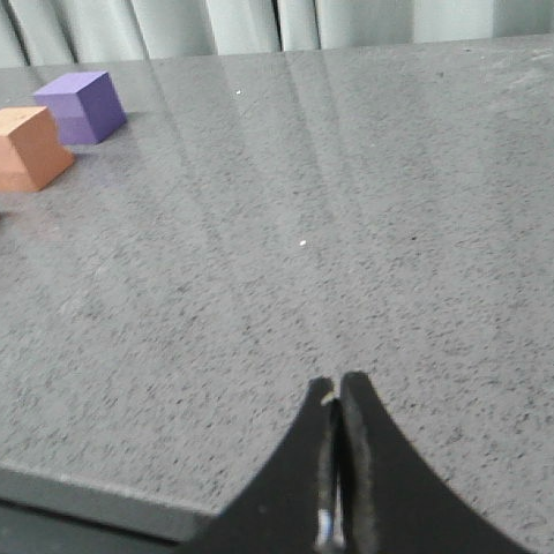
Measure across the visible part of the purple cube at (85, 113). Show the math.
True size ≈ 8.7 cm
Edge pixels: (65, 74), (99, 141)
Apparent size = √((99 - 65)² + (141 - 74)²) = 75 px
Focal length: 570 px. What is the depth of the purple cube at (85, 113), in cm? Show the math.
Distance from the camera = focal length · true size / apparent size = 570 · 8.7 / 75 = 66.1 cm
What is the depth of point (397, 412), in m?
0.293
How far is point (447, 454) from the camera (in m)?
0.271
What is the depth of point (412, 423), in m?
0.287
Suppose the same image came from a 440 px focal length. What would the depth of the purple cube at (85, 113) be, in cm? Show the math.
Distance from the camera = focal length · true size / apparent size = 440 · 8.7 / 75 = 51.0 cm
